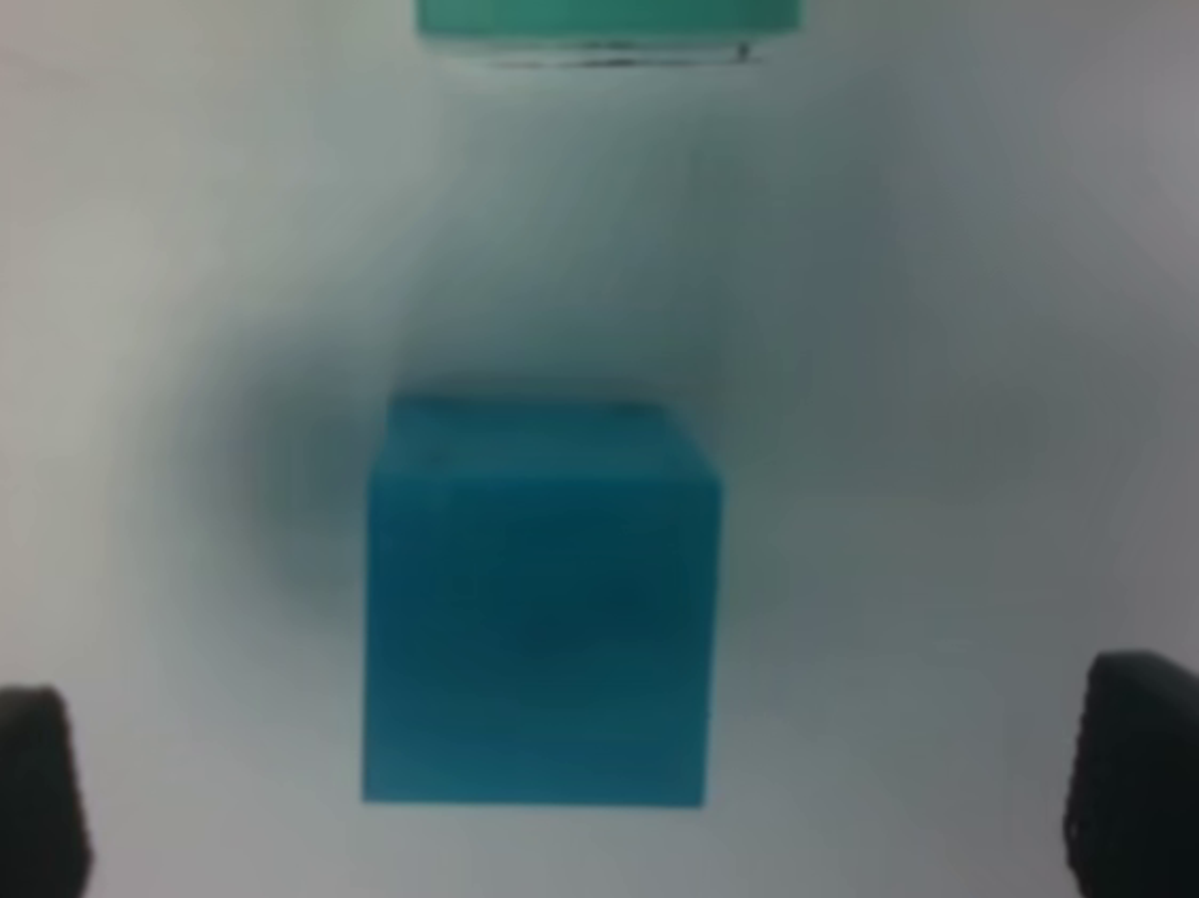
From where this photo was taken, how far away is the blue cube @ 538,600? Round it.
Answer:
In this image, the depth of the blue cube @ 538,600 is roughly 6 inches.
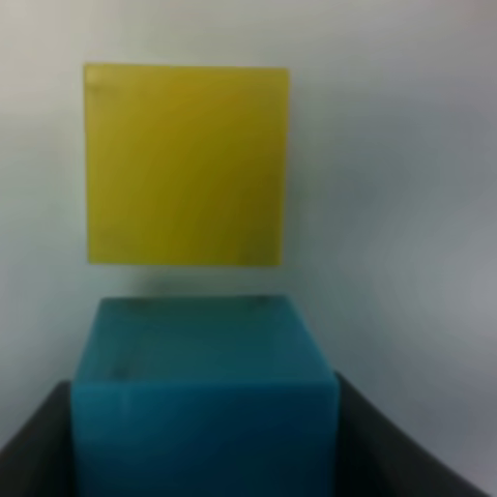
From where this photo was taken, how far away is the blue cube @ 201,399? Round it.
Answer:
In this image, the depth of the blue cube @ 201,399 is roughly 4 inches.
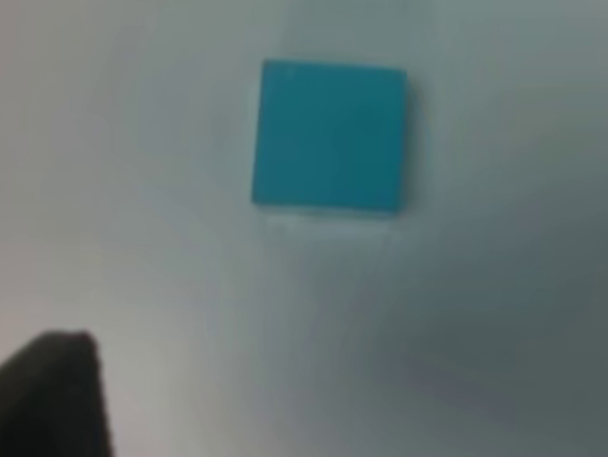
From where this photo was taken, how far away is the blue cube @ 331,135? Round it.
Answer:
In this image, the depth of the blue cube @ 331,135 is roughly 11 inches.
